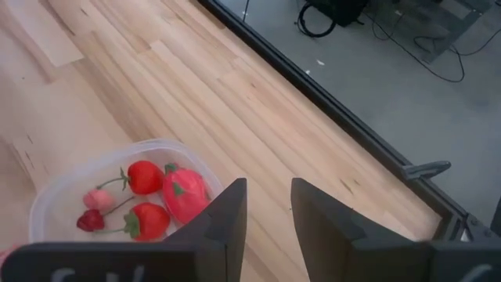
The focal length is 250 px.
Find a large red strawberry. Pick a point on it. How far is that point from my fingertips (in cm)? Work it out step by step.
Where the fingertips would meet: pixel (273, 185), depth ≈ 10.9 cm
Large red strawberry: pixel (185, 190), depth ≈ 26.2 cm
Forward = object depth - fingertip depth = 26.2 - 10.9 = 15.3 cm
Right of the fingertips ≈ -7.6 cm
Down from the fingertips ≈ 3.1 cm
Straight-line distance = sqrt(forward^2 + right^2 + down^2) = sqrt(15.3^2 + (-7.6)^2 + 3.1^2) = 17.4 cm
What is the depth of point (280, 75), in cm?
46.4
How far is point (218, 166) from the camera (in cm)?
34.2
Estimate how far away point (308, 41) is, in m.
2.02
